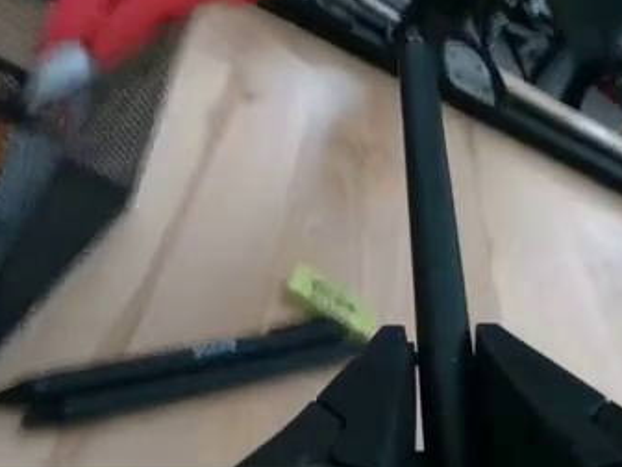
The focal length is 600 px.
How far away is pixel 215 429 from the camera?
220 millimetres

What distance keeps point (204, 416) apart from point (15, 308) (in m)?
0.07

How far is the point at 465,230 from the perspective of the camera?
399 mm

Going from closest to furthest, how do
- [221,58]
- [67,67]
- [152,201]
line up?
1. [67,67]
2. [152,201]
3. [221,58]

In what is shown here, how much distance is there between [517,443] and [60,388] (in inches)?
6.63

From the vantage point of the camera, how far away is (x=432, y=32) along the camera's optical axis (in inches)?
20.42

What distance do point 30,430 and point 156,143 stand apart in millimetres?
171

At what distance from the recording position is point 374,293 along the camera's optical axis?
12.34 inches

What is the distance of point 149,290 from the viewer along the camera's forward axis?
0.831 ft

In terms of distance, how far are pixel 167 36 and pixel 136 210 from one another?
0.10 meters

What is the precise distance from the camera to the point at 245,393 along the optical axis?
0.24 m

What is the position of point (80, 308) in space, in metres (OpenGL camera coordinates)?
(-0.085, -0.028, -0.234)

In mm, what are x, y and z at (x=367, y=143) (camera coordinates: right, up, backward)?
(42, 64, -426)

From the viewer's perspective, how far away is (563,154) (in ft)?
1.87

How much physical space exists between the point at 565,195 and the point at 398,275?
0.888 ft

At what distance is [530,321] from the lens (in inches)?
14.04

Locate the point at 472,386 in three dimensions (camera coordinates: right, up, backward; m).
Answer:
(0.027, -0.025, -0.095)

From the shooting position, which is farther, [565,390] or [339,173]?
[339,173]

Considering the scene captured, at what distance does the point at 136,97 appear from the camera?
0.752 ft

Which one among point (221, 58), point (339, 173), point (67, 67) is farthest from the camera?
point (221, 58)

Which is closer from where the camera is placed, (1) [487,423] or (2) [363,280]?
(1) [487,423]

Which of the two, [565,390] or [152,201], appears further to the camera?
[152,201]

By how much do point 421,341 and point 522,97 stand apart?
0.57 meters
